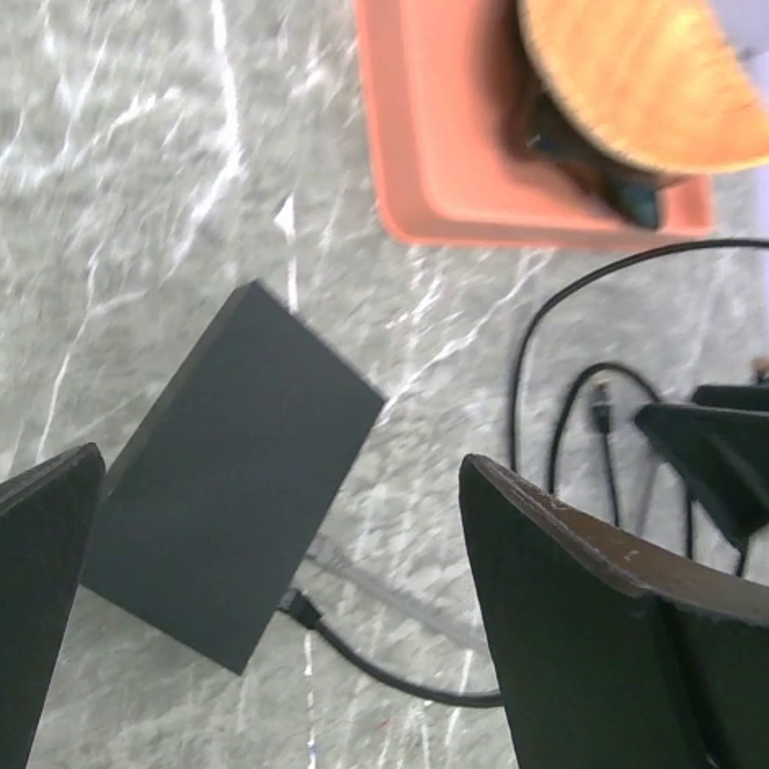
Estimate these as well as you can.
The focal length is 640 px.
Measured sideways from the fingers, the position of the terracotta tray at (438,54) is 8.8 cm right.
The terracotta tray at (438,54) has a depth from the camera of 40.9 cm.
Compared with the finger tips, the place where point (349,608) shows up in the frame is lower.
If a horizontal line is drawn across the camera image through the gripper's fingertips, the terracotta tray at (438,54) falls above it.
